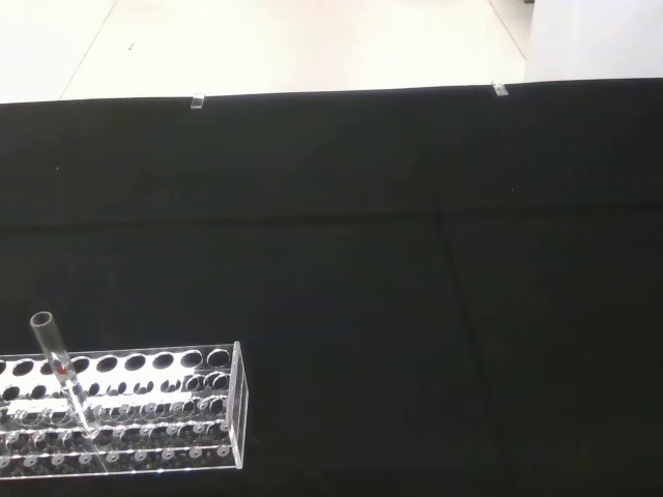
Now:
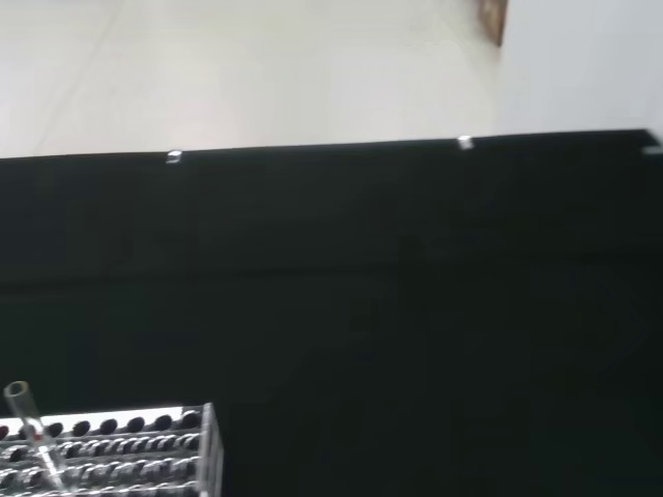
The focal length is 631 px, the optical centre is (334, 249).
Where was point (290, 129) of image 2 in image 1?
[311, 84]
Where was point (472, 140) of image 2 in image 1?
[506, 87]
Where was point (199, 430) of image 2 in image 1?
[227, 368]
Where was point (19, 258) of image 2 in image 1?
[39, 200]
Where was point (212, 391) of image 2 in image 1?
[238, 334]
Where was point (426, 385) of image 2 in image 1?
[458, 332]
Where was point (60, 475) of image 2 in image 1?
[84, 412]
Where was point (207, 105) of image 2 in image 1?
[226, 59]
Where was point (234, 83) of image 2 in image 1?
[254, 37]
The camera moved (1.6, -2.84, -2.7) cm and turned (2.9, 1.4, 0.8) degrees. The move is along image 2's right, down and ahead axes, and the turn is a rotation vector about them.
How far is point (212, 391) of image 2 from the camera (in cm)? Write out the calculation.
In image 1: (238, 334)
Lens distortion: small
Without the rotation = (238, 334) rotated by (-2.9, -1.4, -0.8) degrees = (223, 369)
Parallax in y = 369 - 391 = -22 px
Pixels from centre = 369 - 249 = 120 px
Depth = (focal length * move down - pixels from centre * move ahead) / parallax = (631 * (-2.84) - 120 * (-2.7)) / (-22) = (-1792.04 - (-324)) / (-22) = -1468.04 / (-22) = 66.7 cm
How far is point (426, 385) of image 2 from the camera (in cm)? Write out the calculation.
In image 1: (458, 332)
Lens distortion: small
Without the rotation = (458, 332) rotated by (-2.9, -1.4, -0.8) degrees = (444, 363)
Parallax in y = 363 - 385 = -22 px
Pixels from centre = 363 - 249 = 114 px
Depth = (focal length * move down - pixels from centre * move ahead) / parallax = (631 * (-2.84) - 114 * (-2.7)) / (-22) = (-1792.04 - (-307.8)) / (-22) = -1484.24 / (-22) = 67.5 cm
